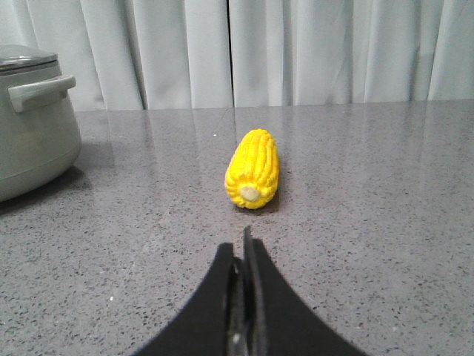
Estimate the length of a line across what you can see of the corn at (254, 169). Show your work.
Real size ≈ 5.2 cm
Edges: (227, 169), (279, 169)
Apparent size = 279 − 227 = 52 px
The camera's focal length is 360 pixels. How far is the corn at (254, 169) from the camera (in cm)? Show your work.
Distance from the camera = focal length × real size ÷ apparent size = 360 × 5.2 ÷ 52 = 36.0 cm
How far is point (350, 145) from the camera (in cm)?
50.7
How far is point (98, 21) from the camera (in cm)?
72.5
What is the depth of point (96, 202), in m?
0.389
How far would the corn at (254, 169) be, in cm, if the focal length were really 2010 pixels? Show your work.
Distance from the camera = focal length × real size ÷ apparent size = 2010 × 5.2 ÷ 52 = 201.0 cm
